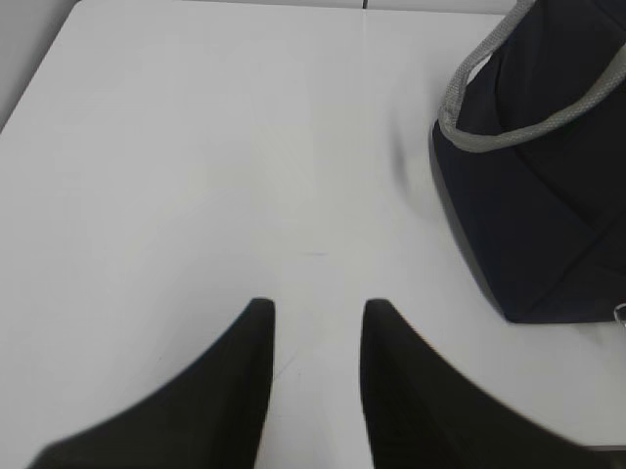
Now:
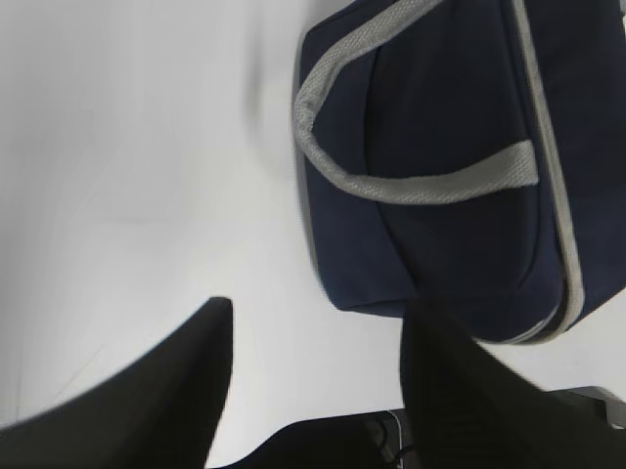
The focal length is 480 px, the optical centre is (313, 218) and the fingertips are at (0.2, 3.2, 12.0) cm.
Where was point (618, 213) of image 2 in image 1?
out of view
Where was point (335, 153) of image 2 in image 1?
[477, 132]
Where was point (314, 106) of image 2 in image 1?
[453, 111]
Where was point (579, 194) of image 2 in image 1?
out of view
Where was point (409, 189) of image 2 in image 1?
[551, 118]
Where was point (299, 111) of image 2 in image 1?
[442, 115]
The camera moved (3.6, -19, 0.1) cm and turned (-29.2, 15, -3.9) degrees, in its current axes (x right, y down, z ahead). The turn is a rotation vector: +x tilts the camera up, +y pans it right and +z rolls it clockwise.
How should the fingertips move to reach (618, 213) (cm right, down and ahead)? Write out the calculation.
Same point in image 1: out of view, so can't triangulate
Depth ≈ 30.0 cm
Right of the camera ≈ 18.9 cm
Down from the camera ≈ -0.3 cm
Offset = (right, down, depth) − fingertips = (18.9, -0.3, 30.0) − (0.2, 3.2, 12.0) = (18.7, -3.5, 18.0) cm
Between the fingers? no
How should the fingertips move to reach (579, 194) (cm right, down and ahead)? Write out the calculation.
Same point in image 1: out of view, so can't triangulate
Depth ≈ 30.4 cm
Right of the camera = (x − centre x) × depth / focal length = (579 − 313) × 30.4 / 480 = 16.8 cm
Down from the camera = (y − centre y) × depth / focal length = (194 − 218) × 30.4 / 480 = -1.5 cm
Offset = (right, down, depth) − fingertips = (16.8, -1.5, 30.4) − (0.2, 3.2, 12.0) = (16.6, -4.7, 18.4) cm
Between the fingers? no
